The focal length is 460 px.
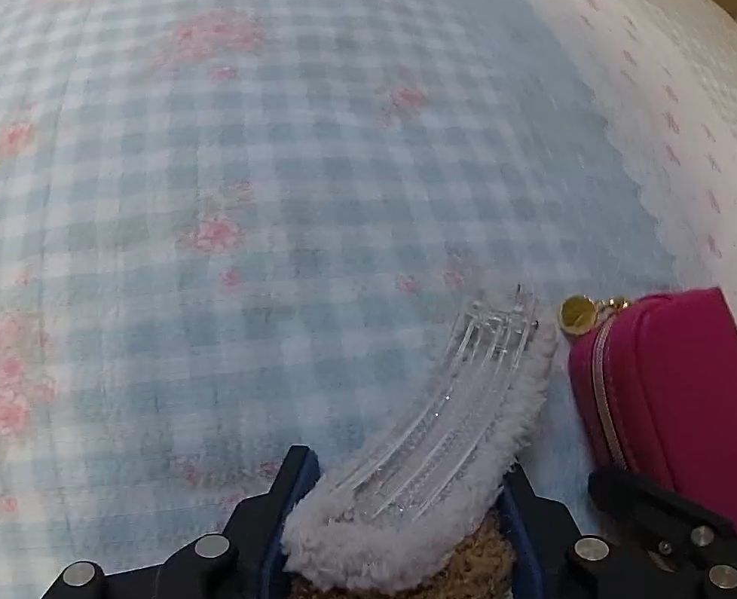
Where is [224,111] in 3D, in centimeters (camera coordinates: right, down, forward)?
(-4.9, -6.5, 14.4)

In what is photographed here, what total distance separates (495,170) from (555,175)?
0.028m

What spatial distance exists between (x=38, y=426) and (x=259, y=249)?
0.254 feet

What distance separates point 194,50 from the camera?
0.501 ft

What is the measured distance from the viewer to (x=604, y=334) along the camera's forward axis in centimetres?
12.9

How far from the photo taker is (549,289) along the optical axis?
14.7 cm

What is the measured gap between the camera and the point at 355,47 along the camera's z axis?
0.172 m

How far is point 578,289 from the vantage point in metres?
0.150

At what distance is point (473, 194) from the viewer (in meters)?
0.154

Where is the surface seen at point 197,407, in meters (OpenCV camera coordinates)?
(-0.042, 0.025, 0.106)

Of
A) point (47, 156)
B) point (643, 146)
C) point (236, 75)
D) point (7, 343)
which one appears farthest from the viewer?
point (643, 146)

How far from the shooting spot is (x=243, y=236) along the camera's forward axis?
0.128m

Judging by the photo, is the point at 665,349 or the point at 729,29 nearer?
the point at 665,349

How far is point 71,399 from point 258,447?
0.168 feet

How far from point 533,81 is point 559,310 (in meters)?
0.119

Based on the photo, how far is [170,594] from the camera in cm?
6.0

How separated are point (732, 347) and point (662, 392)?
0.147 feet

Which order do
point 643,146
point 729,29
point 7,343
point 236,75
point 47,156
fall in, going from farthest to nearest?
1. point 729,29
2. point 643,146
3. point 236,75
4. point 47,156
5. point 7,343

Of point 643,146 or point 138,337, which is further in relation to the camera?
point 643,146

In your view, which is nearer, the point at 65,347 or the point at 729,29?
the point at 65,347

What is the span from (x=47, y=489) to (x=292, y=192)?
0.353ft

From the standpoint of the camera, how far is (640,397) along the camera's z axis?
11.4cm

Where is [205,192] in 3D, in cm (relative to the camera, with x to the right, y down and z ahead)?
(-4.8, -3.3, 13.1)
